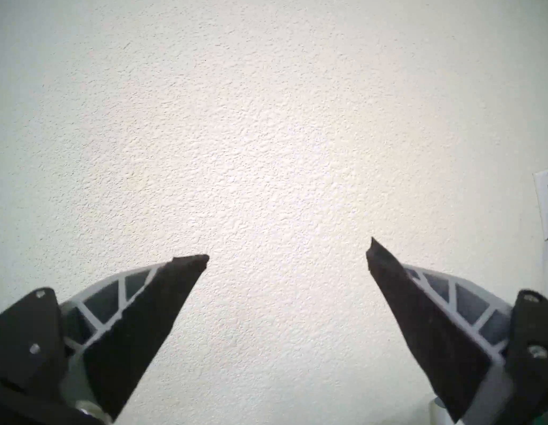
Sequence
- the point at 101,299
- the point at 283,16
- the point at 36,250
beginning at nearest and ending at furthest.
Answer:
1. the point at 101,299
2. the point at 36,250
3. the point at 283,16

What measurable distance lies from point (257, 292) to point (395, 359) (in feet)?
0.624

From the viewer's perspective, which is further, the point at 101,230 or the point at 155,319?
the point at 101,230

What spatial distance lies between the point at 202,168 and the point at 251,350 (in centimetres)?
20.3

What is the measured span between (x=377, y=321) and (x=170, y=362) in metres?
0.235

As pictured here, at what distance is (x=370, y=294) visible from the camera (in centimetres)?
29.6

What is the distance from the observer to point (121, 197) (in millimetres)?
269

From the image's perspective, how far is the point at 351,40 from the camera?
11.89 inches

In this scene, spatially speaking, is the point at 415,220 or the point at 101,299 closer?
the point at 101,299

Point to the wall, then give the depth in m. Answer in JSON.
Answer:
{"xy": [286, 252], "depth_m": 0.287}

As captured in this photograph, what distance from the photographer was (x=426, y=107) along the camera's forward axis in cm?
31.1

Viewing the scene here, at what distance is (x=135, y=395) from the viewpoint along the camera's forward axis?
262mm

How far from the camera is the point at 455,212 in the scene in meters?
0.312

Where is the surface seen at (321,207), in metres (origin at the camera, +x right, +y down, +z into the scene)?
(0.054, -0.006, 0.293)

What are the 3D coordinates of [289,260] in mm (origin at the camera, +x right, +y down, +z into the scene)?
(17, 53, 287)

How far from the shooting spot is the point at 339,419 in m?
0.287

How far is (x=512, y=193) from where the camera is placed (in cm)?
32.4

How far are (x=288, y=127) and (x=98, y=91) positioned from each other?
0.224 m
